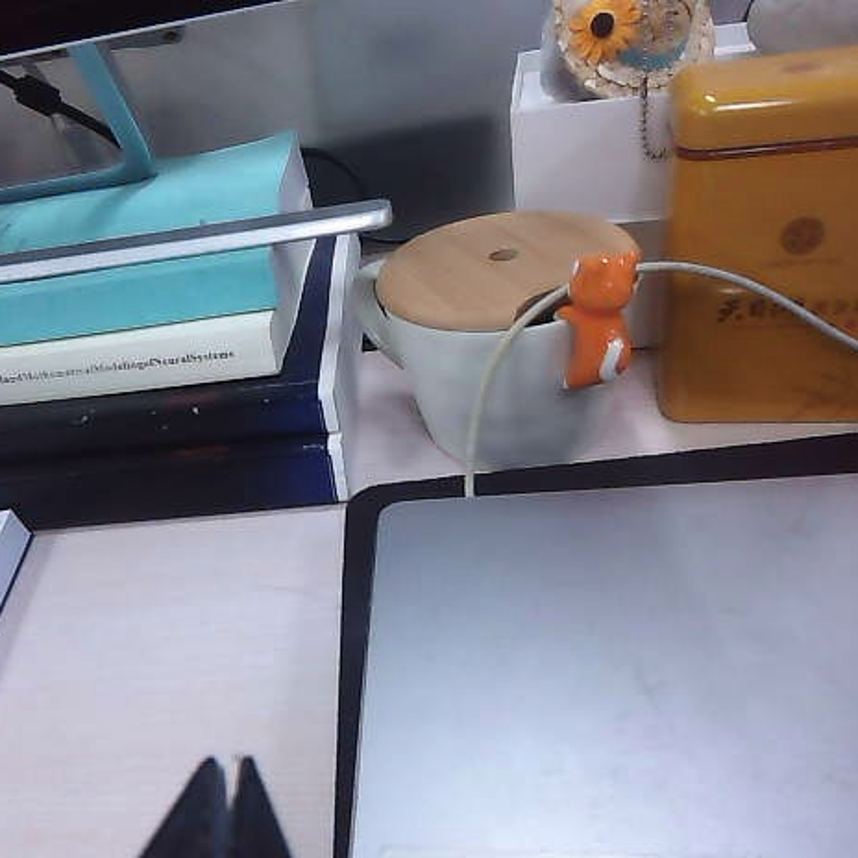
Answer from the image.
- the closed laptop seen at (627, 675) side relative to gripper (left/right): right
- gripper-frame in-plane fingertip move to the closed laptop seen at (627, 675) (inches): 3.6 right, 3.6 down
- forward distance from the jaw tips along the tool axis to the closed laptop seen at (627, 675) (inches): 4.0
